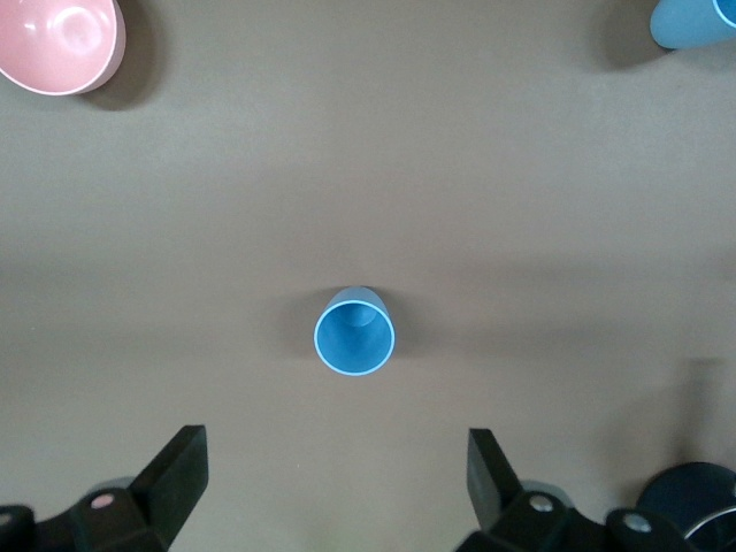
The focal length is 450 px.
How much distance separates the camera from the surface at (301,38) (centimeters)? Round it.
46 centimeters.

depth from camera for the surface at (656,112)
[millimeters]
480 millimeters.

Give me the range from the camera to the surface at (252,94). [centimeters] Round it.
48 centimeters.

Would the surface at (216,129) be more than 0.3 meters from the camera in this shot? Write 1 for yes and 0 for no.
1

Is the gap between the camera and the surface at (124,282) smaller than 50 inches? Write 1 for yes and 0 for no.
1

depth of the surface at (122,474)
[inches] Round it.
23 inches.

